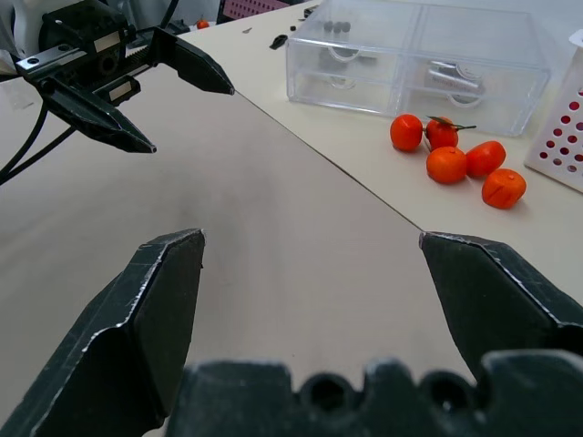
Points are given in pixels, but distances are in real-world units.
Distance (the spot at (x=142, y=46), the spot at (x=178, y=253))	9.0 in
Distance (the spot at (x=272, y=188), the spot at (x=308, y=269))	4.2 in
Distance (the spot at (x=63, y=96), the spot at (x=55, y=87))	0.3 in
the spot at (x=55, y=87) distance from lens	7.6 in
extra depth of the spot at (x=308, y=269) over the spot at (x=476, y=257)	9.1 in
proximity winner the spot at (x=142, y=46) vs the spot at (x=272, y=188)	the spot at (x=142, y=46)
